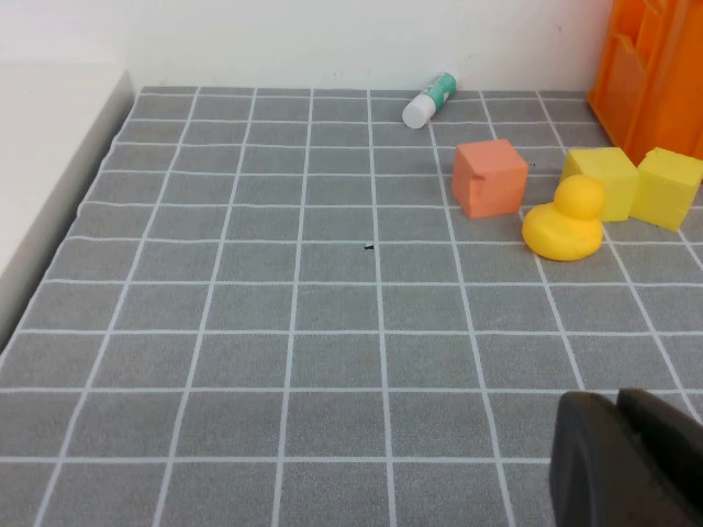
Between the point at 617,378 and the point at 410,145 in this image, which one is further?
the point at 410,145

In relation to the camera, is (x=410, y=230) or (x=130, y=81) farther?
(x=130, y=81)

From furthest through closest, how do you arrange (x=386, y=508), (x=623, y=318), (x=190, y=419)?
(x=623, y=318) > (x=190, y=419) > (x=386, y=508)

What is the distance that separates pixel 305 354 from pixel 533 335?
127 millimetres

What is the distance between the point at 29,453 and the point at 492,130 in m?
0.42

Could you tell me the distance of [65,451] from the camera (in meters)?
0.32

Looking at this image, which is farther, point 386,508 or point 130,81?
point 130,81

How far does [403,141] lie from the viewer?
1.782ft

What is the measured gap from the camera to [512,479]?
30.1 centimetres

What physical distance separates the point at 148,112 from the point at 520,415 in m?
0.42

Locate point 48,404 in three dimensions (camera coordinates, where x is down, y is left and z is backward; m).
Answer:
(0.067, 0.150, -0.336)

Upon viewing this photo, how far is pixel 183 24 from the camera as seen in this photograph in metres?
0.59

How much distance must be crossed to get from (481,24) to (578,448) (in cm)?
54.6

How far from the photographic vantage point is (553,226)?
1.347 ft

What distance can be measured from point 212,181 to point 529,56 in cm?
30.8

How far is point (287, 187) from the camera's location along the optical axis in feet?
1.61

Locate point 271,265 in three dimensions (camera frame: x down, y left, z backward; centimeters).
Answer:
(-0.5, 4.8, -41.9)

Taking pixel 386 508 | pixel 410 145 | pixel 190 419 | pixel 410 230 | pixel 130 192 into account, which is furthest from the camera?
pixel 410 145

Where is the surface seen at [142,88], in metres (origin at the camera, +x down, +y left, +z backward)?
(-0.172, 0.191, -0.623)

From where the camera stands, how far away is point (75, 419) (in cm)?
32.8

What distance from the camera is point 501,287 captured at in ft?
1.32

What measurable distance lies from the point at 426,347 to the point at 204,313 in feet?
0.42

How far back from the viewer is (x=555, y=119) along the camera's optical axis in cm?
57.2
